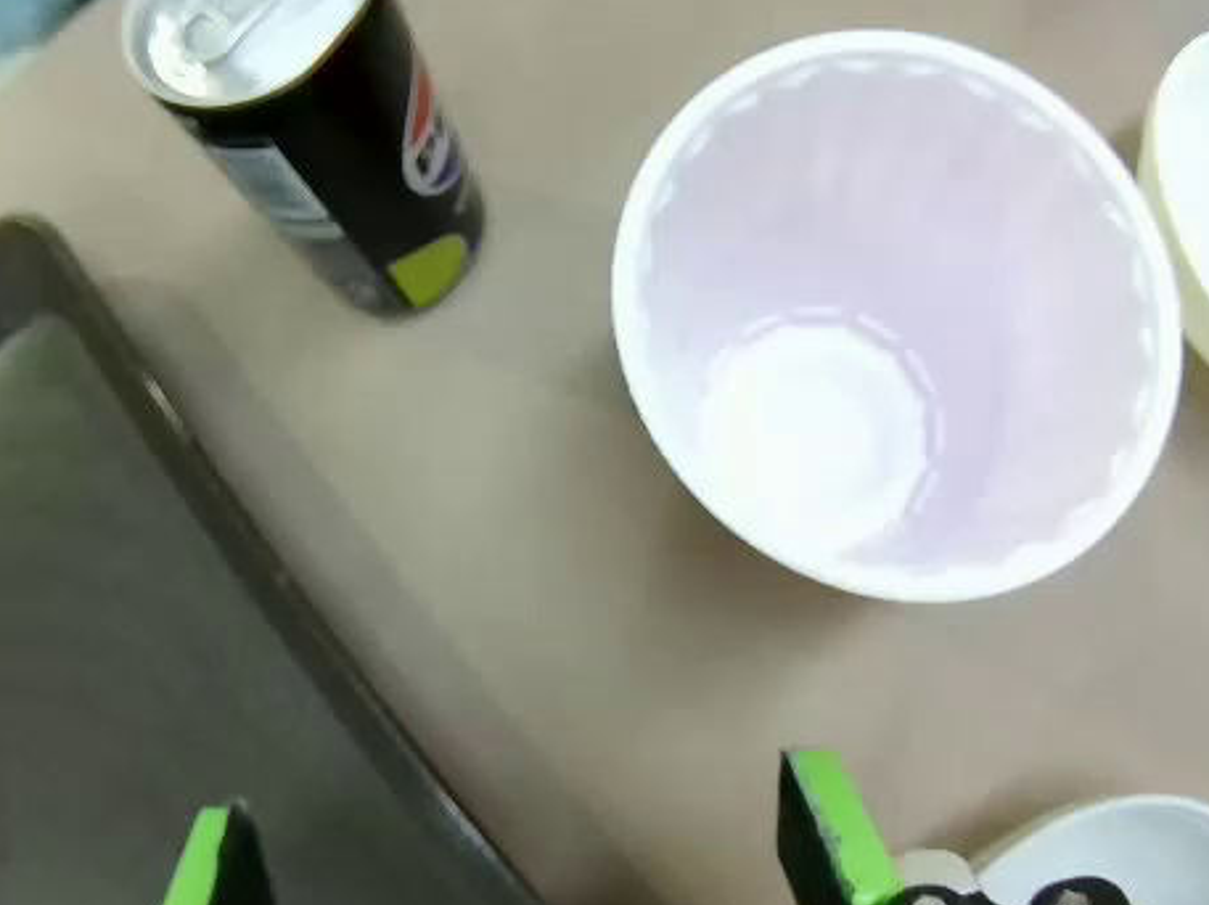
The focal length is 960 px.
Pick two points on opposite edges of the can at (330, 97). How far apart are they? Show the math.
Physical span ~ 4.7 cm
Edge pixels: (233, 186), (409, 25)
Apparent span = sqrt((409 - 233)**2 + (186 - 25)**2) = 239 px
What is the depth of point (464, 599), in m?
0.243
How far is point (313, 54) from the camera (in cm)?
15.7
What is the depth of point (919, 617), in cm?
22.3
